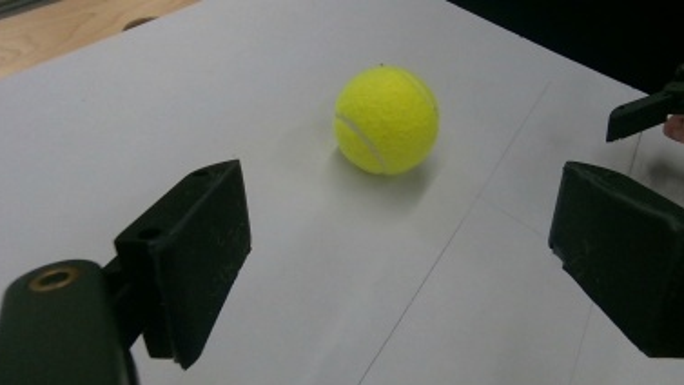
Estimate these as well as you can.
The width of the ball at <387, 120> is 0.062 m.
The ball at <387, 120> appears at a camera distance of 0.219 m.
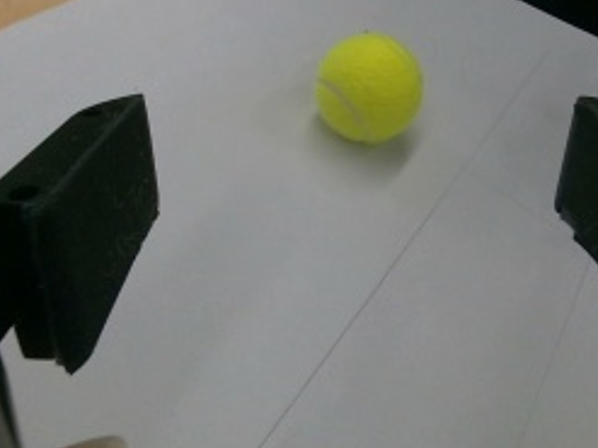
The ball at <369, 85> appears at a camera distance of 0.296 m.
